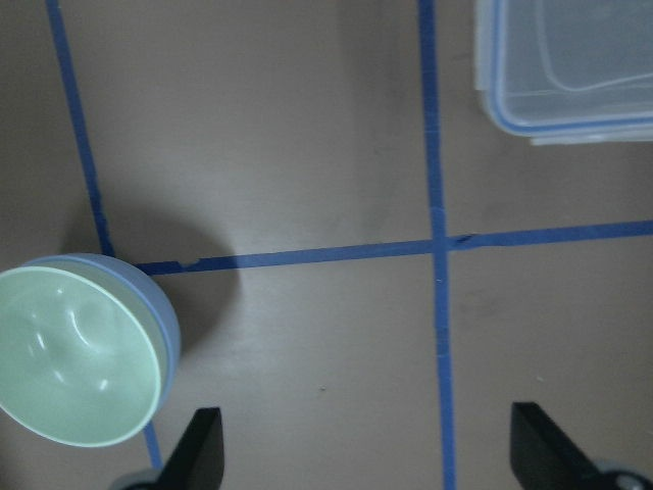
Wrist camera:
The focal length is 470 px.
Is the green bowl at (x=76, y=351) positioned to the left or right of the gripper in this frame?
I'd say left.

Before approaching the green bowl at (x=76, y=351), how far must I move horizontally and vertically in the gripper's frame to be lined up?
The gripper should go 8.1 in left and 1.8 in down.

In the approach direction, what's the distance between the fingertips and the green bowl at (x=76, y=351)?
Close to 7.8 in.

